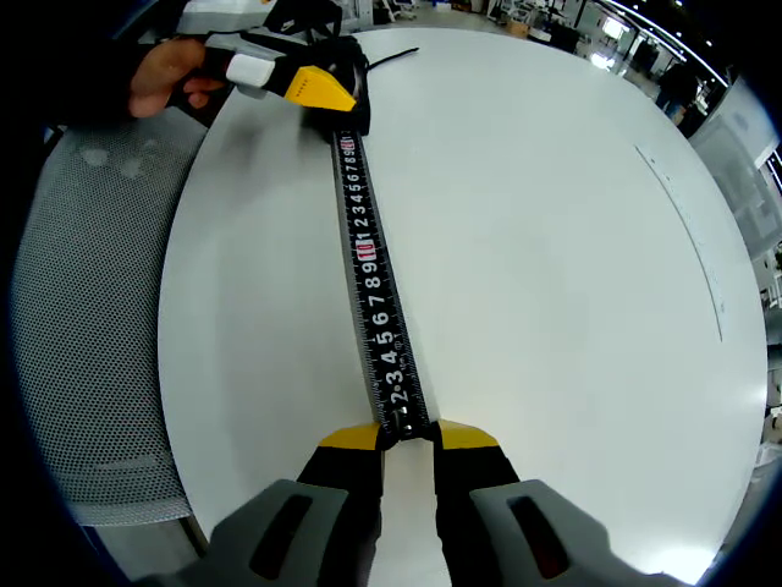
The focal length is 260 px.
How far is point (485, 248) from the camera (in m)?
0.157
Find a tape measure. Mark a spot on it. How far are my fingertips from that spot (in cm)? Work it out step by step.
Where the fingertips would meet: at (408, 418), depth ≈ 12.5 cm
Tape measure: at (381, 330), depth ≈ 12.5 cm
Forward = object depth - fingertip depth = 12.5 - 12.5 = 0.0 cm
Right of the fingertips ≈ -1.3 cm
Down from the fingertips ≈ -4.7 cm
Distance = √(forward² + right² + down²) = √(0.0² + (-1.3)² + (-4.7)²) = 4.9 cm
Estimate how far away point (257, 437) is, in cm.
12.3
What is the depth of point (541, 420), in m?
0.126
